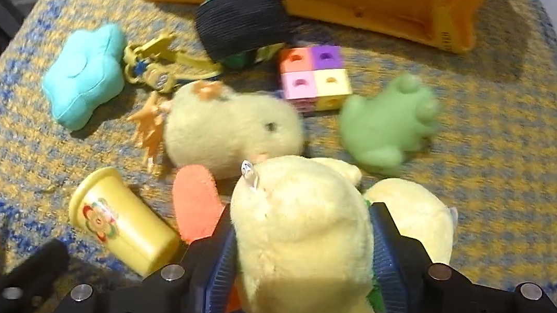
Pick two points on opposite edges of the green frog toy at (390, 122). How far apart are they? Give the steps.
Physical size ≈ 4.7 cm
Endpoints: (364, 97), (419, 150)
Size in the image = √((419 − 364)² + (150 − 97)²) = 76 px
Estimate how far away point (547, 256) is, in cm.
16.7
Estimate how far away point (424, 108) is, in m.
0.169
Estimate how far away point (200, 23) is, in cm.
18.3
